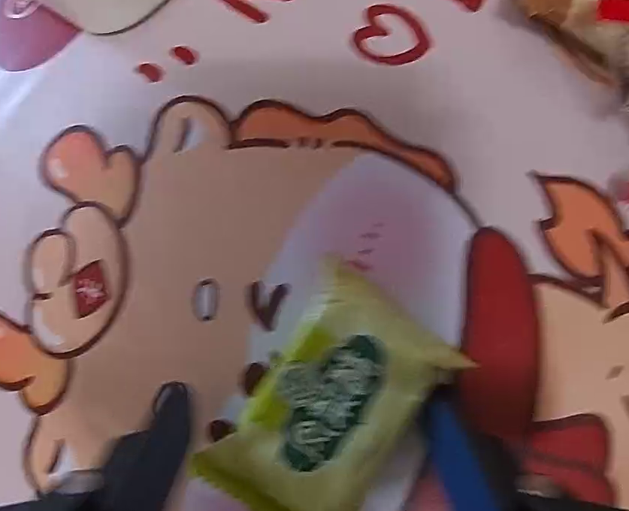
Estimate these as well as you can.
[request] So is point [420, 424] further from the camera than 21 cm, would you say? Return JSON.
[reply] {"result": false}
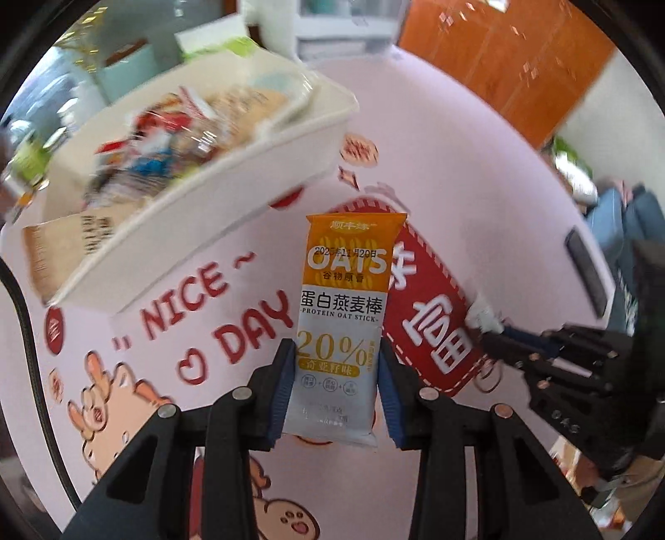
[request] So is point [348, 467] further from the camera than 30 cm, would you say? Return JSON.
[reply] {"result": false}
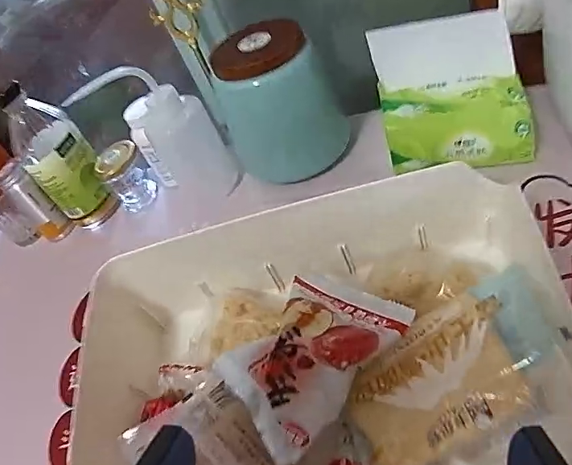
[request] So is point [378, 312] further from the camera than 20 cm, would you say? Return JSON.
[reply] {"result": true}
